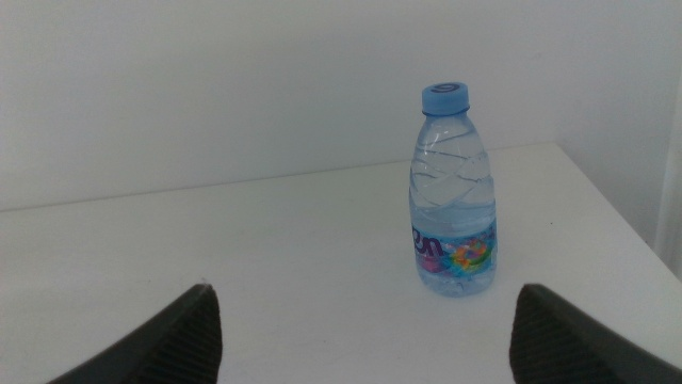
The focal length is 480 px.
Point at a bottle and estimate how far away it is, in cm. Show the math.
Position in the image: (451, 179)
Edge pixels: (440, 83), (461, 296)
Apparent span = sqrt((461 - 440)^2 + (296 - 83)^2) = 214 px
Real span ≈ 16.0 cm
Distance = focal length * real span / apparent span = 480 * 16.0 / 214 = 35.9 cm
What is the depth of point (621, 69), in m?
0.554
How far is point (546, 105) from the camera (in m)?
0.581
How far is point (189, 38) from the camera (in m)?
0.569
